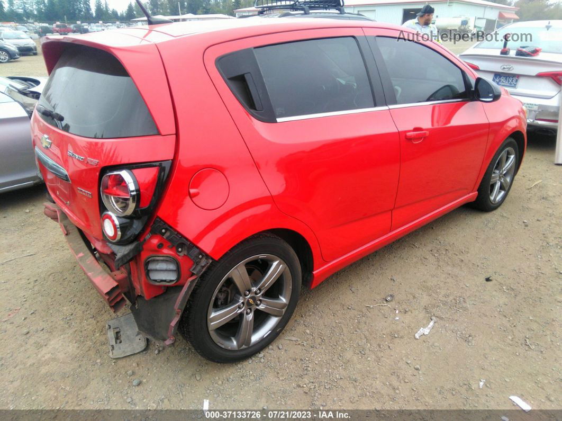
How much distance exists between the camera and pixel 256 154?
194 centimetres

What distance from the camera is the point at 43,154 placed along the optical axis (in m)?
2.22

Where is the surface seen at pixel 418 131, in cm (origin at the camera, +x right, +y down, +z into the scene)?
(94, -54, 262)

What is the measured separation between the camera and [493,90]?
10.2 ft

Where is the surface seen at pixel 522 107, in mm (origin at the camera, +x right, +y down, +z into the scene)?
(2408, -1029, 3818)

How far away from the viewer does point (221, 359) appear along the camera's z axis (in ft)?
7.11

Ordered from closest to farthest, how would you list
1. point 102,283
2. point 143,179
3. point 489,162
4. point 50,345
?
point 143,179 < point 102,283 < point 50,345 < point 489,162

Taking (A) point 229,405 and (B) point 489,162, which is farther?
(B) point 489,162

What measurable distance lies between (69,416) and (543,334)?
2818 millimetres

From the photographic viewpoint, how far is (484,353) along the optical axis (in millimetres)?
2316

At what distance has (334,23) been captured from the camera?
7.90ft

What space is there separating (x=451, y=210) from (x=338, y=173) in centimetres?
174

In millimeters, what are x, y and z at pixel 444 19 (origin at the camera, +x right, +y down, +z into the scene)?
(13210, -15416, 31000)

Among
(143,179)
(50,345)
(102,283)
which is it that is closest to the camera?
(143,179)

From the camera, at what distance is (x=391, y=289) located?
9.44ft

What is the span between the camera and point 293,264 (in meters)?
2.28

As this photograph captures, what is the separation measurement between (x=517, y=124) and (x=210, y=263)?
3326 millimetres

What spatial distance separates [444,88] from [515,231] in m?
1.61

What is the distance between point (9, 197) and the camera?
435 centimetres

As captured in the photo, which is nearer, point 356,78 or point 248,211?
point 248,211

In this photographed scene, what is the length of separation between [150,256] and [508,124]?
132 inches

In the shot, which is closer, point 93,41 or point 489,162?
point 93,41

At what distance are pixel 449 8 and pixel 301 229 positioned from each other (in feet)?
149
